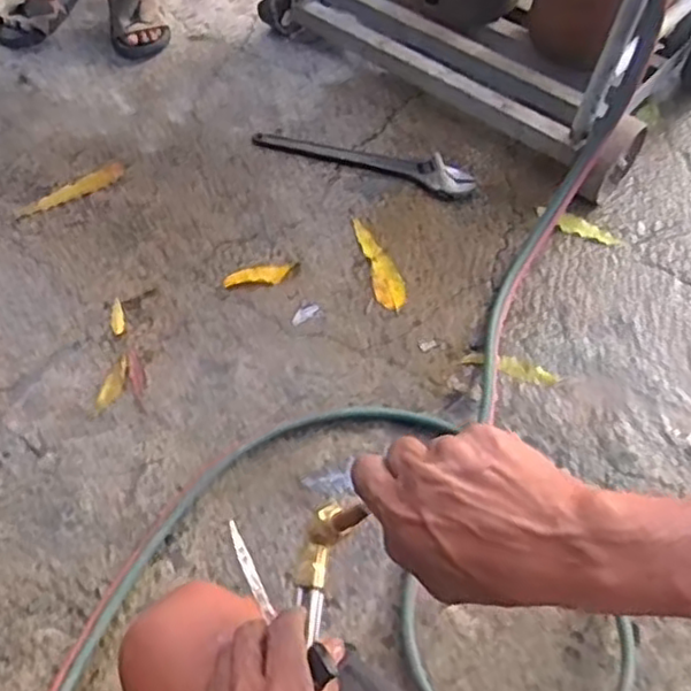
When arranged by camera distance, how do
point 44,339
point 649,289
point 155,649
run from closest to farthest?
point 155,649 → point 44,339 → point 649,289

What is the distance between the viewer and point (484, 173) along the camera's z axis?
1236mm

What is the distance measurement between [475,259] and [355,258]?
0.179 m

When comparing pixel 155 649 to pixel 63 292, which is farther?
pixel 63 292

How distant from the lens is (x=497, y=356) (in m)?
1.040

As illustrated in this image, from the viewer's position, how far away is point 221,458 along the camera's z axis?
91.0cm

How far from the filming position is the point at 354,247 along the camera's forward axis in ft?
3.681

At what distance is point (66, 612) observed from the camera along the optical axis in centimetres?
80.5

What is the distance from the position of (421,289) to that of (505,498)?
2.346ft

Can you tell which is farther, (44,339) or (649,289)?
(649,289)

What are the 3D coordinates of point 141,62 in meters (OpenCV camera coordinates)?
(-0.376, -0.523, 1.319)

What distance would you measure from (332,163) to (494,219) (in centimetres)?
27.4

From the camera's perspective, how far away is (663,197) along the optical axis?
4.057 feet

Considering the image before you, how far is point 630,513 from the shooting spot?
387 millimetres

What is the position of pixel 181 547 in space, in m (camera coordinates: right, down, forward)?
(-0.185, 0.223, 0.848)

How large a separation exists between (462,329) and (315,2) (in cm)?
70.1

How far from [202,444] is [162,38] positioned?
2.739 ft

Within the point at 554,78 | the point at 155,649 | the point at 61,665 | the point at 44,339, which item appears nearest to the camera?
the point at 155,649

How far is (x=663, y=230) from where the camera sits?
3.920ft

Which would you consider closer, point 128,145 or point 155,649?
point 155,649

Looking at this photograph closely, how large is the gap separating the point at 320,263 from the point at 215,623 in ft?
2.090

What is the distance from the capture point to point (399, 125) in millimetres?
1293

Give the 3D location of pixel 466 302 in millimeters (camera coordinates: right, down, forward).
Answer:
(168, -63, 1088)
